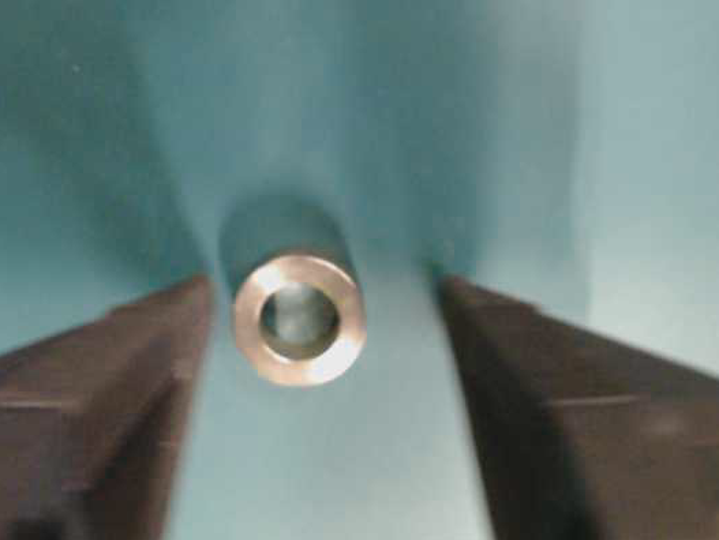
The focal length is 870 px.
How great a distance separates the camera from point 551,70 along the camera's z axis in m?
0.163

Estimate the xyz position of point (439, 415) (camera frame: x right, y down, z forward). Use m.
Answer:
(0.017, 0.030, 0.179)

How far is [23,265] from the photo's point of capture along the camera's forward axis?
0.168 m

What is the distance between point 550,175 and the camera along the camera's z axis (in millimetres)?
168

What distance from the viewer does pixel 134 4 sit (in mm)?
158

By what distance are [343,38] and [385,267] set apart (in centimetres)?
4.5

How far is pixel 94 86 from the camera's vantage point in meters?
0.161

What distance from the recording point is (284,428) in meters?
0.178

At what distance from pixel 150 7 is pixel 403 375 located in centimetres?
8.6

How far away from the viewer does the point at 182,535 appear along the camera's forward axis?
7.19 inches

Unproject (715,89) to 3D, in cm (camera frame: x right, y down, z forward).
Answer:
(6.8, -3.5, 16.6)

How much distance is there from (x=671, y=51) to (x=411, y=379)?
81mm

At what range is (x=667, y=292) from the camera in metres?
0.175

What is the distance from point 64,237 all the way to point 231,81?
4.4 cm

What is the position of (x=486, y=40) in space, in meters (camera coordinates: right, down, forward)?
(0.024, -0.043, 0.162)

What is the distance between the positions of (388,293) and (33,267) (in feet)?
0.228

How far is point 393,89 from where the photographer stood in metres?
0.163

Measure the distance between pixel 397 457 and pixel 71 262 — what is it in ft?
0.251
